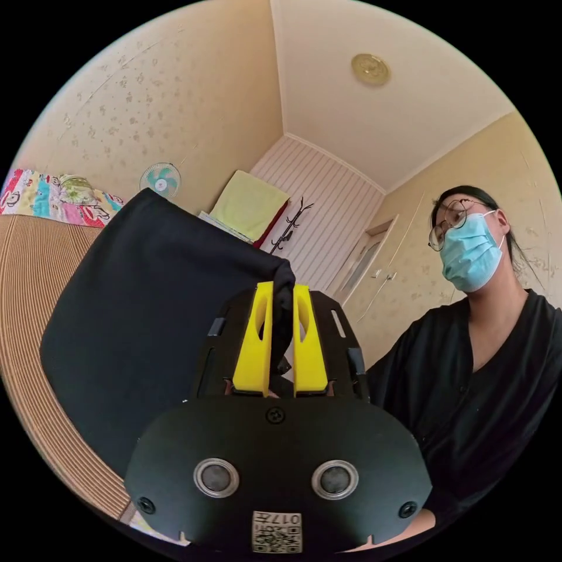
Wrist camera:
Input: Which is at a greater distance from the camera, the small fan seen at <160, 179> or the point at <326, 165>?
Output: The point at <326, 165>, by depth.
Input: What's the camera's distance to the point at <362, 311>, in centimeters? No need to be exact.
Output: Looks like 154cm.
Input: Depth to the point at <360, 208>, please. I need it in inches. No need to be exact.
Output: I'd estimate 118in.
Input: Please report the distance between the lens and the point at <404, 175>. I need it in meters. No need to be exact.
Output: About 2.10m.
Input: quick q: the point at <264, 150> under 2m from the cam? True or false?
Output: False.
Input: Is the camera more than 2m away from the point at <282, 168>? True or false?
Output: True.
